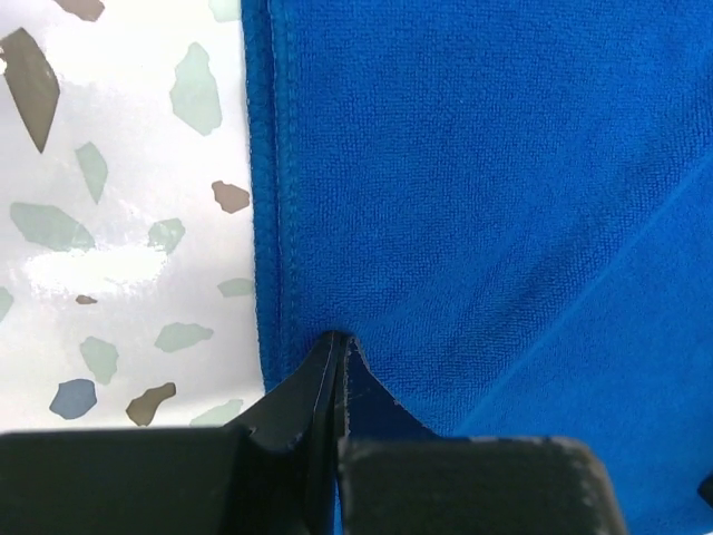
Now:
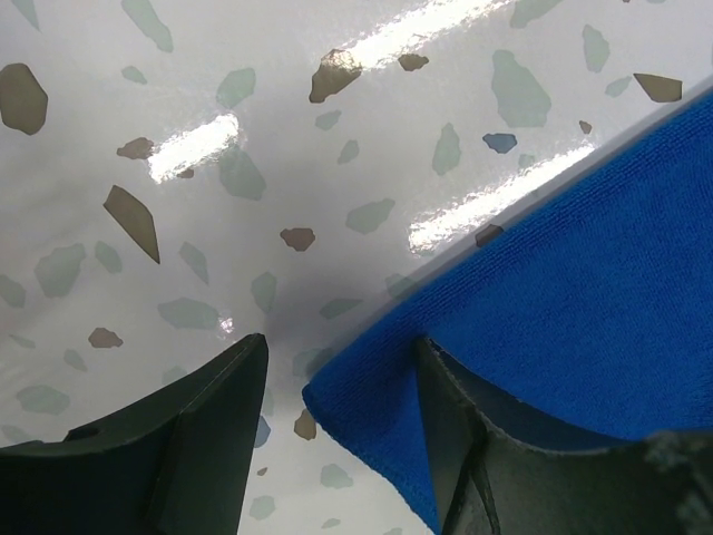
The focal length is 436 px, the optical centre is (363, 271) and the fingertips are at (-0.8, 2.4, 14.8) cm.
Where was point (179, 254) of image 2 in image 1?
[75, 153]
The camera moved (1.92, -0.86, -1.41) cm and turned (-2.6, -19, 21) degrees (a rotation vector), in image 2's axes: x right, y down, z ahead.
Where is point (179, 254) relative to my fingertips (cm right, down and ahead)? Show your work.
Match in image 1: (75, 153)
Lens distortion: small
With the camera's turn undone = (75, 153) rotated by (2.6, 19, -21) degrees = (225, 223)
Parallax in x = 225 - 179 = 46 px
Pixels from centre = 225 - 363 = -138 px
Depth = (focal length * move right - pixels from centre * move ahead) / parallax = (436 * 1.92 - (-138) * (-1.41)) / 46 = (837.12 - 194.58) / 46 = 642.54 / 46 = 14.0 cm
Right of the camera = (x - centre x) * depth / focal length = (179 - 363) * 14.0 / 436 = -5.9 cm
Down from the camera = (y - centre y) * depth / focal length = (254 - 271) * 14.0 / 436 = -0.5 cm
Offset = (right, down, depth) - fingertips = (-5.9, -0.5, 14.0) - (-0.8, 2.4, 14.8) = (-5.1, -2.9, -0.8) cm
Between the fingers? no
